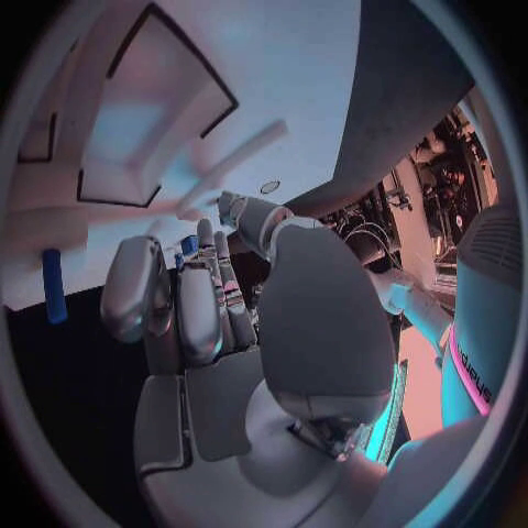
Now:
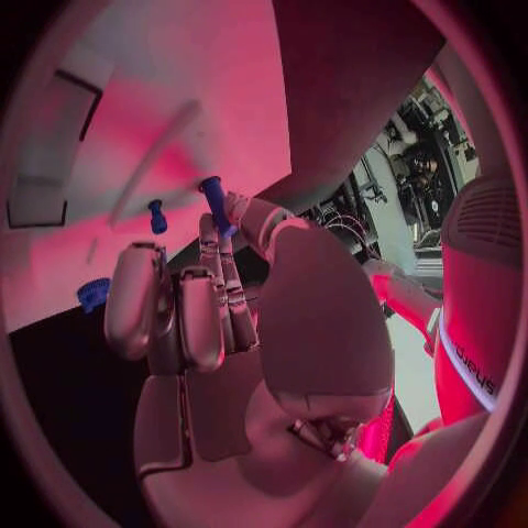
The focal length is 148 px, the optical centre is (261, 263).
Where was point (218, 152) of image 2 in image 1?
[282, 159]
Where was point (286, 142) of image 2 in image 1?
[335, 155]
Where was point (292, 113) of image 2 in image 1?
[346, 133]
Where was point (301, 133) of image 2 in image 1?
[349, 148]
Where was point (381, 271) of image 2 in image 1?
[400, 281]
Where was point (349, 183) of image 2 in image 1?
[377, 188]
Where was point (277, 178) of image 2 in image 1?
[319, 184]
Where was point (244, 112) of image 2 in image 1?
[312, 129]
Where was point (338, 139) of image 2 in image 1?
[376, 153]
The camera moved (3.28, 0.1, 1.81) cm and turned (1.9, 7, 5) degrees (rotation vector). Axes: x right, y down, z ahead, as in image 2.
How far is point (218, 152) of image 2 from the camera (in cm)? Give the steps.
Same point in image 1: (282, 159)
Lens distortion: too large to triangulate
Estimated depth ≈ 10.4 cm
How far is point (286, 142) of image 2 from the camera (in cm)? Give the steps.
Same point in image 1: (335, 155)
Lens distortion: too large to triangulate
Estimated depth ≈ 13.8 cm
